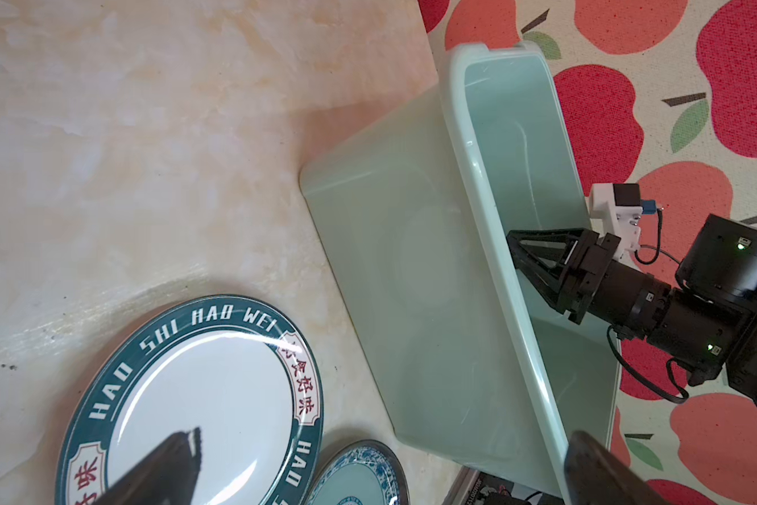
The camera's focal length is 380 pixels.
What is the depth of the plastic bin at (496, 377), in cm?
28.4
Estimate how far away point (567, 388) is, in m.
0.43
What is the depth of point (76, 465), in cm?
20.8
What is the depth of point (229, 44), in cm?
34.2
